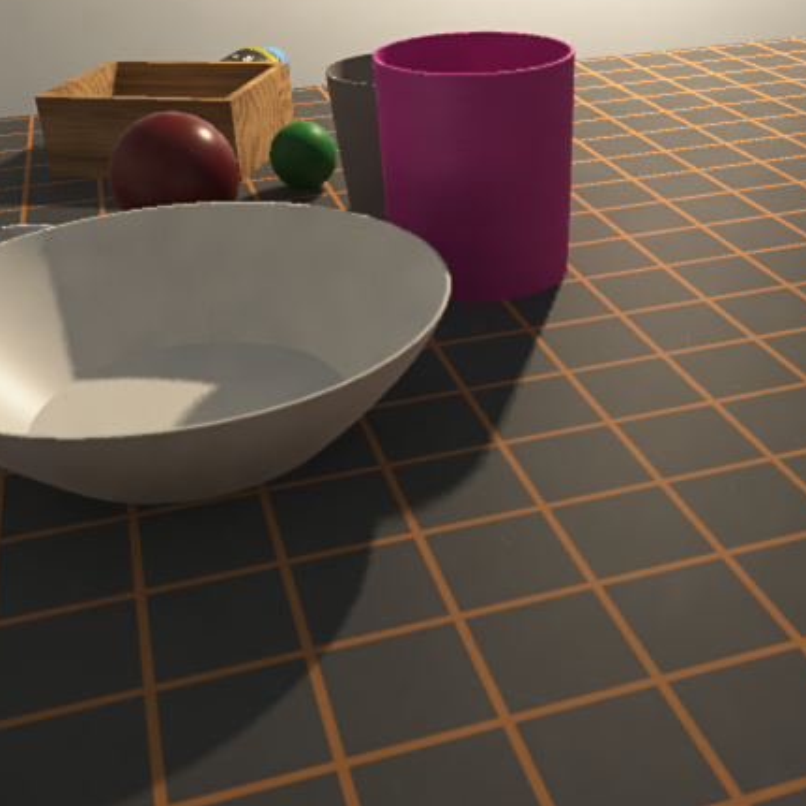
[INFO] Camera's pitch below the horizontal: 29 deg
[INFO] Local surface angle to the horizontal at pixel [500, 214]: 89 deg
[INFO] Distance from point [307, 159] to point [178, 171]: 4 in
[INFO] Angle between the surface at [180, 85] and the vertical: 0 deg
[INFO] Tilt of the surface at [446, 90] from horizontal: 90 deg
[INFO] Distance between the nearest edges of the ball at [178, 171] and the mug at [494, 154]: 4 in
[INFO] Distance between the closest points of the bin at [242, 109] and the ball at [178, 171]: 2 in
